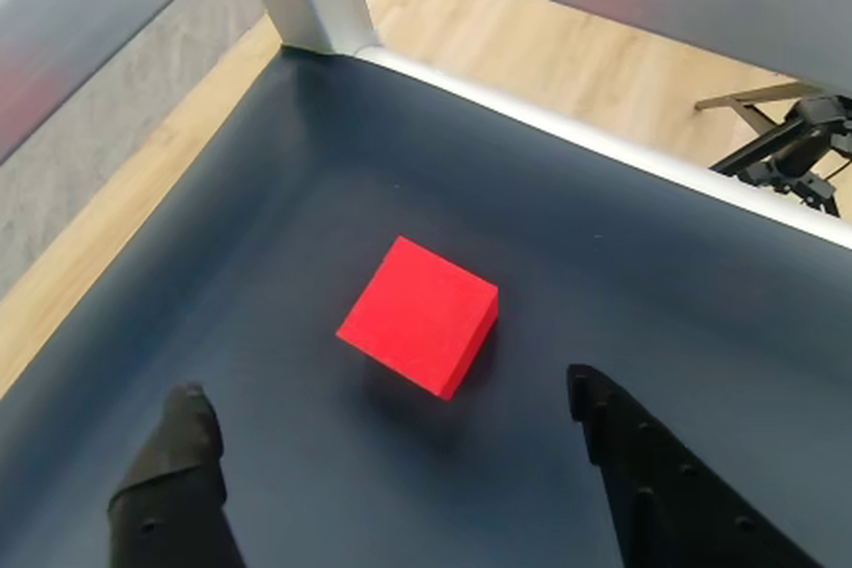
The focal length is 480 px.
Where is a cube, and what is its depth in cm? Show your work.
Location: (419, 318)
Endpoints: (391, 370), (454, 265)
Apparent size = √((454 − 391)² + (370 − 265)²) = 122 px
Actual size ≈ 3.1 cm
Distance = focal length × actual size ÷ apparent size = 480 × 3.1 ÷ 122 = 12.2 cm
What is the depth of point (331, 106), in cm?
18.0
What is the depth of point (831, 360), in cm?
13.9
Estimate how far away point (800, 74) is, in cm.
10.3
